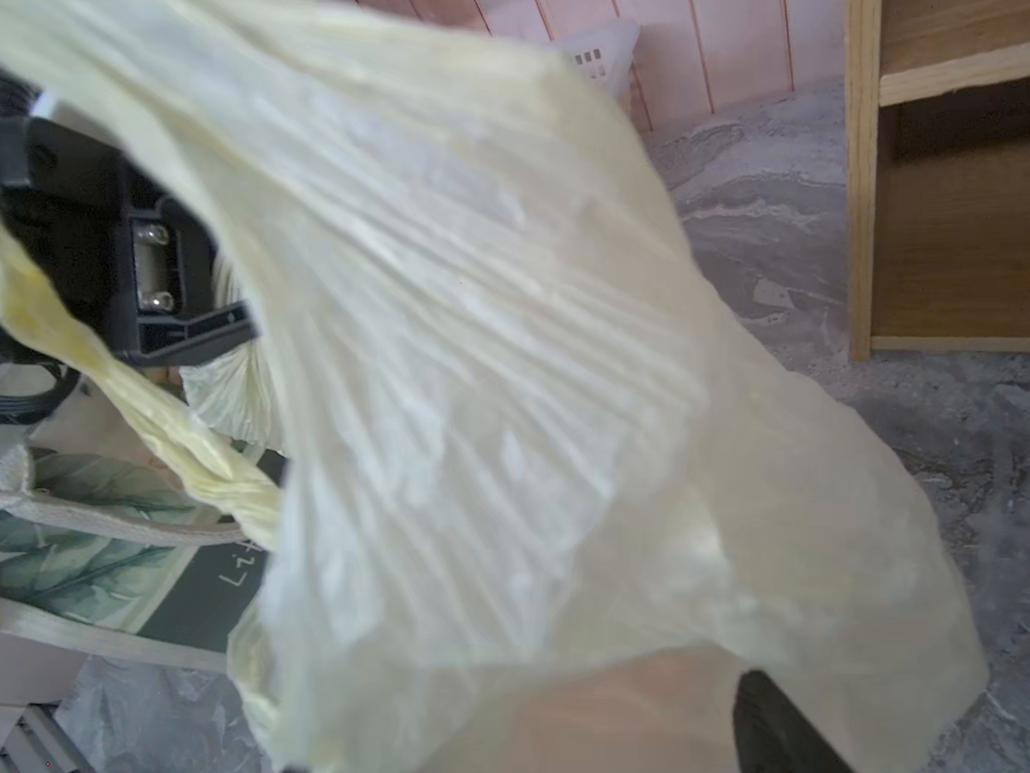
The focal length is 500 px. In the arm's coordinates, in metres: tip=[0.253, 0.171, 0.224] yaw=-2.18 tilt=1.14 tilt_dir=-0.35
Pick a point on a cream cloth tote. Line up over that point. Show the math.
Cream cloth tote: pixel (74, 567)
Where the gripper would land: (758, 750)
Gap right in the picture ≈ -0.314 m
Gap up in the picture ≈ 0.082 m
Picture right, in the arm's axes = (cos(yaw), sin(yaw)) = (cos(-2.18), sin(-2.18)) = (-0.572, -0.820)
Picture up, in the arm's axes = (-sin(yaw), cos(yaw)) = (0.820, -0.572)
Move = gap right × picture right + gap up × picture up = -0.314 × (-0.572, -0.820) + 0.082 × (0.820, -0.572) = (0.247, 0.211) m
Goal = tip + move = (0.253, 0.171) + (0.247, 0.211) = (0.500, 0.382) m
Length of the move = √(0.247² + 0.211²) = 0.325 m
Lined up to begin with (within 0.02 m)? 0.325 ≥ 0.02, so no
